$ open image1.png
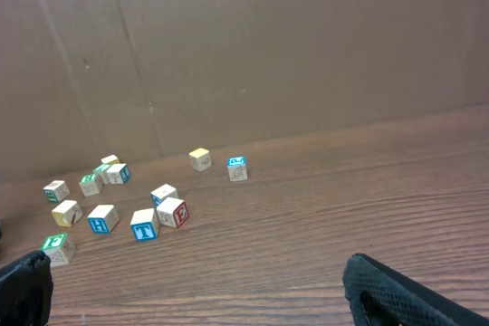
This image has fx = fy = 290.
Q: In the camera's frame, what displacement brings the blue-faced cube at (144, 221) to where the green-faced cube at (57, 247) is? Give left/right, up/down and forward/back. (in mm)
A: 113 mm left / 33 mm down / 11 mm back
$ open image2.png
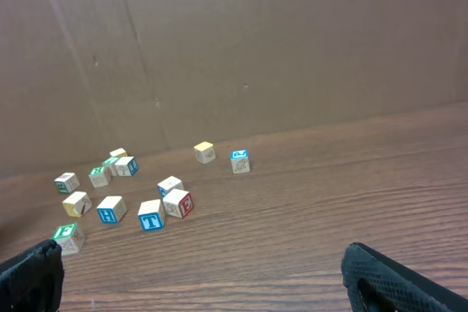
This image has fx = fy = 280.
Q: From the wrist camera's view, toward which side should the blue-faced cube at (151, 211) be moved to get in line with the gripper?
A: Right
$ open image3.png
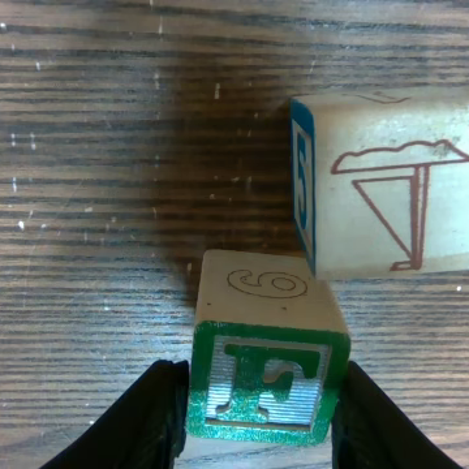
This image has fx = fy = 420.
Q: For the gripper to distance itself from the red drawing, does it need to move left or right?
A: Left
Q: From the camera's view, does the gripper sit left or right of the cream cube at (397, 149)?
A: Left
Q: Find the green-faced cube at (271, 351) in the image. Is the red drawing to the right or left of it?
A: Right
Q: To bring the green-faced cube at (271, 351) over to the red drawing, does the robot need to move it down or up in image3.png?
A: Up
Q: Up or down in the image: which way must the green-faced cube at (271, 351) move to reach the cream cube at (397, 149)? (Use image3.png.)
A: Up
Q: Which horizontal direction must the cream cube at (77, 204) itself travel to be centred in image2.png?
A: Right
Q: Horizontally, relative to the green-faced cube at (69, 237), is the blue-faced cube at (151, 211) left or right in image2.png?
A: Right
